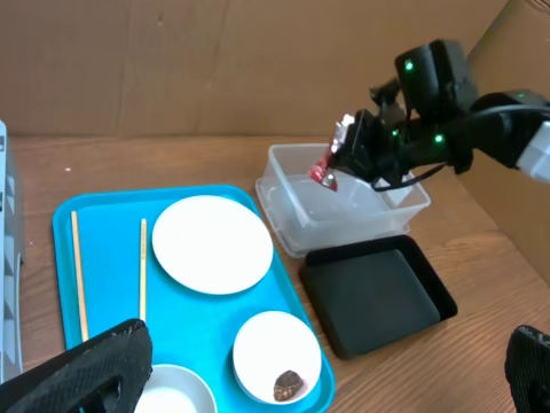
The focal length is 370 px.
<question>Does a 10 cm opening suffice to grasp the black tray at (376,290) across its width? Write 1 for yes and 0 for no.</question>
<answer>0</answer>
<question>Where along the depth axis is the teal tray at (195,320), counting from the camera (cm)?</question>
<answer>Depth: 51.3 cm.</answer>
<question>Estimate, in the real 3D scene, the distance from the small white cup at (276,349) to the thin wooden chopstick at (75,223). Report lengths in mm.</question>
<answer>Straight line: 337 mm.</answer>
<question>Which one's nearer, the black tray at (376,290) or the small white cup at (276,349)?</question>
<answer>the small white cup</answer>
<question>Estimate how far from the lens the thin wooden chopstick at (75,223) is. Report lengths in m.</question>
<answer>The camera is 0.525 m from the thin wooden chopstick at (75,223).</answer>
